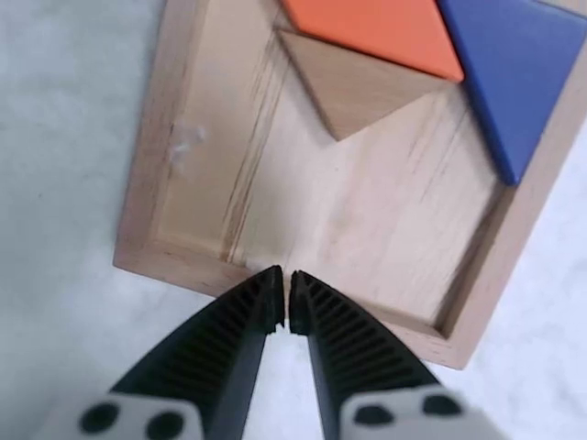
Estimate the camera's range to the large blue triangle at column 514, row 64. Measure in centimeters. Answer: 12.1
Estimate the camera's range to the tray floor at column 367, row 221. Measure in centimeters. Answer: 14.4
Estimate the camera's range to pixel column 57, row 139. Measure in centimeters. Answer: 14.1
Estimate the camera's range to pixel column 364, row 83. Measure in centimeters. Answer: 12.7
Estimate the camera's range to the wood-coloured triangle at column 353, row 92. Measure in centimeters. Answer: 12.8
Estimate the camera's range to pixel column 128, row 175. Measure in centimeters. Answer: 14.4
